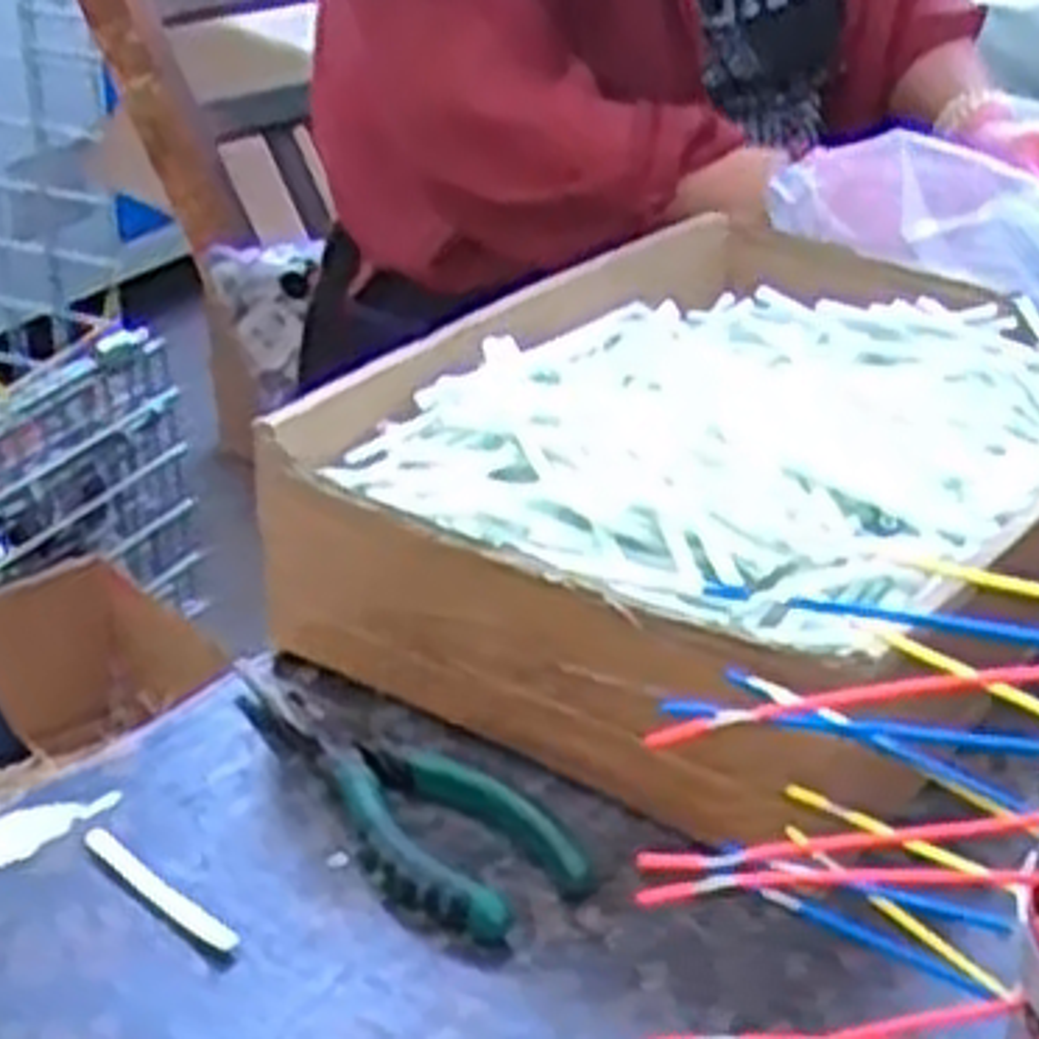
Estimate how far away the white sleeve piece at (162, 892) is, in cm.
53.5
